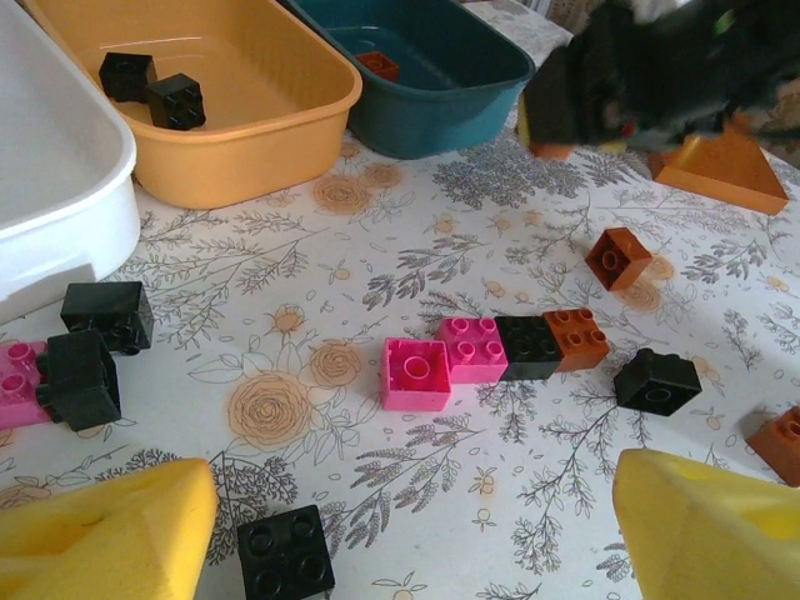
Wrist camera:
> Would the centre of the photo get closer to the orange-yellow tray located at <251, 150> if the orange-yellow tray located at <251, 150> were nudged slightly rightward? Return JSON.
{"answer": "yes"}
> If this image were projected onto a see-through screen, is the black brick located at <531, 346> on the right or left for viewers on the projector's side? Return JSON.
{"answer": "right"}
